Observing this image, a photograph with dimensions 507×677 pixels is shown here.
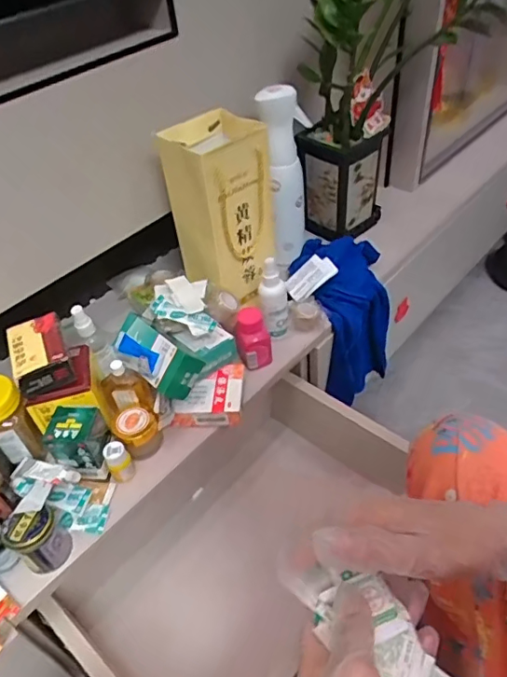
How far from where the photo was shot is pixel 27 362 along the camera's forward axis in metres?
0.59

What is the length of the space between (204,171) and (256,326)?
0.21 meters

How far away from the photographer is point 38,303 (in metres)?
0.81

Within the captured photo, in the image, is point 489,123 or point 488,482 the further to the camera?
point 489,123

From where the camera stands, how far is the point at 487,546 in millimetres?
327

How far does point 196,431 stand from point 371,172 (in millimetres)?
509

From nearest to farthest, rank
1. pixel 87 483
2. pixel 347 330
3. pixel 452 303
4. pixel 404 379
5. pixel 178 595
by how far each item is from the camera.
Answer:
pixel 87 483
pixel 178 595
pixel 347 330
pixel 404 379
pixel 452 303

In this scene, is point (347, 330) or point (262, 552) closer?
point (262, 552)

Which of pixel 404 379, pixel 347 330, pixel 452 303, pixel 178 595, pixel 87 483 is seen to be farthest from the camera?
pixel 452 303

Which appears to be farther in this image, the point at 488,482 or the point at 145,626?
the point at 145,626

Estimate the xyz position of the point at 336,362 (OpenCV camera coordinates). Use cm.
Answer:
(13.2, 3.8, 82.9)

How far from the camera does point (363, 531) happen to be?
13.12 inches

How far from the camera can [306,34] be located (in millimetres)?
732

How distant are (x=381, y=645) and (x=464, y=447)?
190 mm

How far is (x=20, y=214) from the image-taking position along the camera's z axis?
898 mm

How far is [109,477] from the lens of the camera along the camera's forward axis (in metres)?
0.62

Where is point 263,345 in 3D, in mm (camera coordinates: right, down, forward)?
(13, 9, 709)

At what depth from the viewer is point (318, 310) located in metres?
0.78

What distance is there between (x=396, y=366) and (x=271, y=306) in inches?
18.56

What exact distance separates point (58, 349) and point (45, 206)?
0.41 meters

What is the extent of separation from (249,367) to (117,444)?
0.21 meters

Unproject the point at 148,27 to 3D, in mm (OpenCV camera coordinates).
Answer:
(-141, -419, 707)

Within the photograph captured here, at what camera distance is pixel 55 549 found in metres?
0.54
